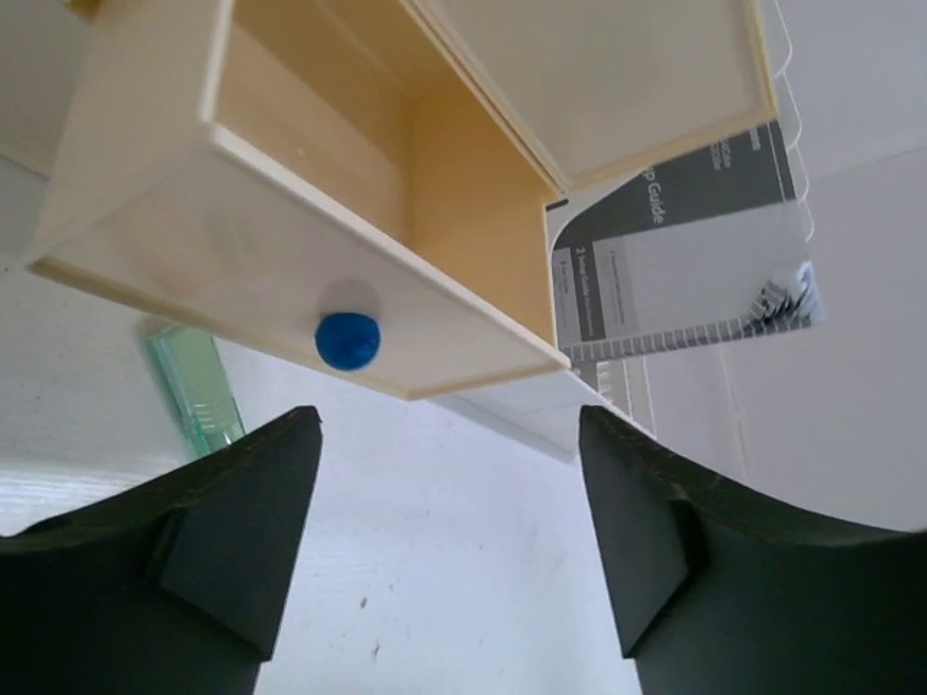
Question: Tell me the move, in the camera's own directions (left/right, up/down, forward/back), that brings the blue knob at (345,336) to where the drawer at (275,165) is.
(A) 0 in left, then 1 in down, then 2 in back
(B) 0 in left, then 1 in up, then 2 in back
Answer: B

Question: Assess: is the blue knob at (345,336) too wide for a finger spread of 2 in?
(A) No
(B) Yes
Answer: A

